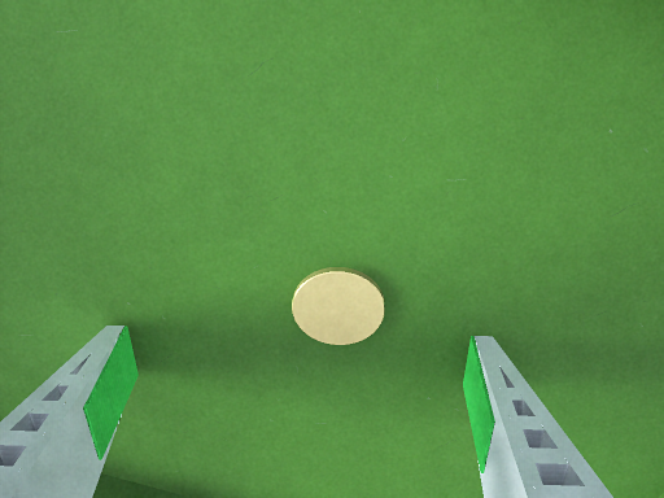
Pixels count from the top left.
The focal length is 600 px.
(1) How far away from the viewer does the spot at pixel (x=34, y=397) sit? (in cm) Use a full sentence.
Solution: The camera is separated from the spot at pixel (x=34, y=397) by 10.9 centimeters.
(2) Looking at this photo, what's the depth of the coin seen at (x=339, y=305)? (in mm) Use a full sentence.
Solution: From the lens, the coin seen at (x=339, y=305) is about 124 millimeters away.
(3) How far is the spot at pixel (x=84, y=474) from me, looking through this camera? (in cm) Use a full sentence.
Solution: Measured from the camera, the spot at pixel (x=84, y=474) is 11.3 centimeters away.
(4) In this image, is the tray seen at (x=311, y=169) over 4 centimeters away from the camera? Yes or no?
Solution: yes
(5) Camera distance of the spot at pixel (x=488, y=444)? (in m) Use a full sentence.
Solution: The camera sees the spot at pixel (x=488, y=444) at a depth of 0.112 meters.
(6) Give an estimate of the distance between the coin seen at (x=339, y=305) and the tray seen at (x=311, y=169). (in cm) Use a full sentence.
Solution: The real-world distance between the coin seen at (x=339, y=305) and the tray seen at (x=311, y=169) is approximately 3.0 centimeters.
